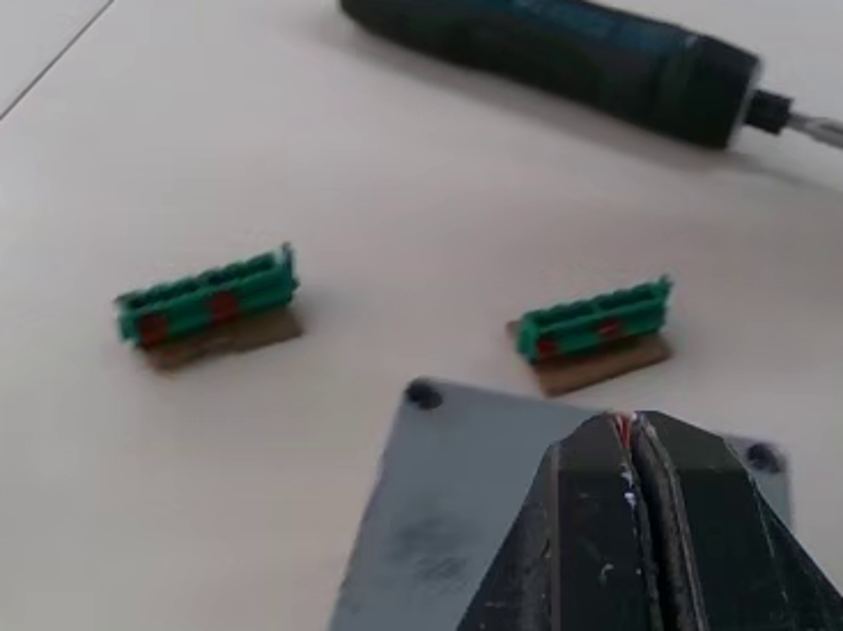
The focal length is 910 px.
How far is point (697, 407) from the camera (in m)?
0.24
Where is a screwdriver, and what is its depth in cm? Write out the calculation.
Position in the image: (685, 86)
Edges: (613, 113), (645, 19)
Size in pixels = √((645 - 613)² + (113 - 19)²) = 99 px
Real size ≈ 3.4 cm
Depth = focal length · real size / size in pixels = 910 · 3.4 / 99 = 31.3 cm
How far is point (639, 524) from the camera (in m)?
0.07
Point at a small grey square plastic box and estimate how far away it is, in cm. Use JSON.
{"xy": [465, 448], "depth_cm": 16.0}
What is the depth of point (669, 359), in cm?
25.5
